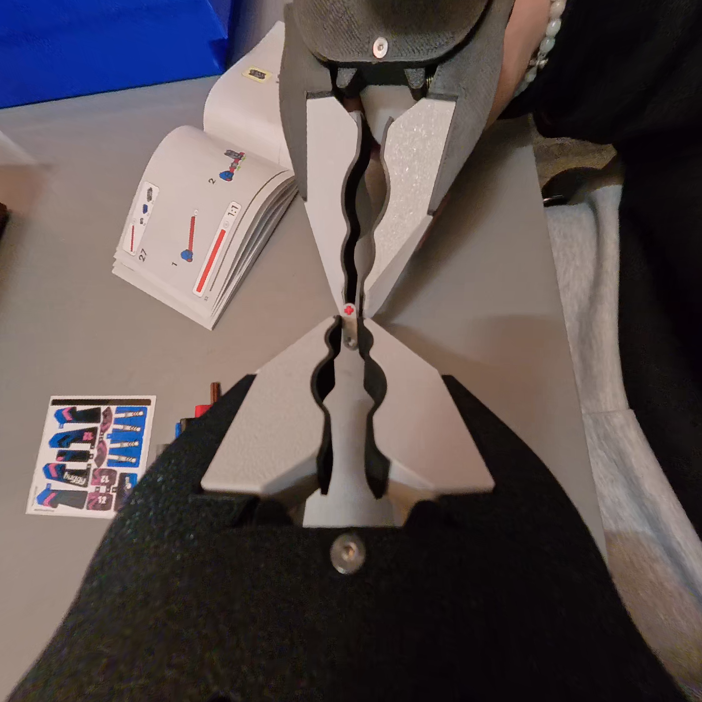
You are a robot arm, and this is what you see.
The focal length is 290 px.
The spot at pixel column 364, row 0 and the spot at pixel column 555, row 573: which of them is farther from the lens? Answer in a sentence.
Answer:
When the spot at pixel column 364, row 0 and the spot at pixel column 555, row 573 are compared by camera distance, the farther is the spot at pixel column 364, row 0.
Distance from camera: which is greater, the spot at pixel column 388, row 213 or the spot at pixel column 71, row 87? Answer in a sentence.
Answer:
When the spot at pixel column 388, row 213 and the spot at pixel column 71, row 87 are compared by camera distance, the farther is the spot at pixel column 71, row 87.
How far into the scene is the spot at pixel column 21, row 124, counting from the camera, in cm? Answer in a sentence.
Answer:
The estimated depth of the spot at pixel column 21, row 124 from the camera is 28.3cm.
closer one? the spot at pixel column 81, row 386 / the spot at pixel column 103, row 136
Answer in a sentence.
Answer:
From the camera's viewpoint, the closer of the spot at pixel column 81, row 386 and the spot at pixel column 103, row 136 is the spot at pixel column 81, row 386.
